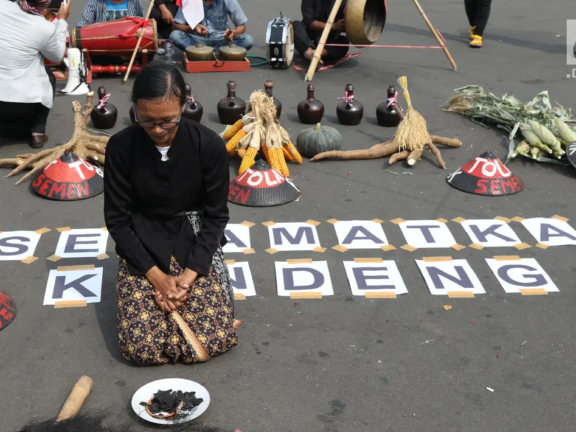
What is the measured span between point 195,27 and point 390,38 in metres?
2.77

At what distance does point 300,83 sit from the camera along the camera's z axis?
26.4 feet

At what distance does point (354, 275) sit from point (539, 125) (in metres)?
2.56

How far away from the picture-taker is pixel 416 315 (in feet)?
12.4

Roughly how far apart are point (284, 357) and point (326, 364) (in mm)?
194

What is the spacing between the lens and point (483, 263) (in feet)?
14.2

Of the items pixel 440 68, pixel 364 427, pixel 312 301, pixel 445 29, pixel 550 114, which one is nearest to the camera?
pixel 364 427

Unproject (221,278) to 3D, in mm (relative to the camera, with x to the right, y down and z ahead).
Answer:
(-317, 296, 3528)

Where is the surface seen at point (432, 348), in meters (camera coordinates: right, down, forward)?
(0.67, 0.62, 3.52)

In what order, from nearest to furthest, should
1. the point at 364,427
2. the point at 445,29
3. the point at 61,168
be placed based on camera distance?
the point at 364,427
the point at 61,168
the point at 445,29

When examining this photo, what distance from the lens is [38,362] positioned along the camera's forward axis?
3321 millimetres

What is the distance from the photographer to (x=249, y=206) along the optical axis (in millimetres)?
5009

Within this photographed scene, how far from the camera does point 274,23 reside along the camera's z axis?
27.6ft

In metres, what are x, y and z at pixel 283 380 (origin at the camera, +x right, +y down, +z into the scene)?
(-0.02, 0.72, 3.26)

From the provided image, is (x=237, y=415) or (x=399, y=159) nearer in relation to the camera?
(x=237, y=415)

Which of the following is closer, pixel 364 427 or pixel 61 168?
pixel 364 427

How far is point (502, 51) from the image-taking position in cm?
952

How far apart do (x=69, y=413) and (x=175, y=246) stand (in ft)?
2.94

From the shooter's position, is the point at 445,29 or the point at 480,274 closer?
the point at 480,274

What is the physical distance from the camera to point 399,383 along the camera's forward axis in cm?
325

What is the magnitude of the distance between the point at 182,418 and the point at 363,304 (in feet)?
4.28

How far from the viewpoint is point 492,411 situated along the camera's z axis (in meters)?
3.09

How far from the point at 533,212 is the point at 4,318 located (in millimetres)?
3380
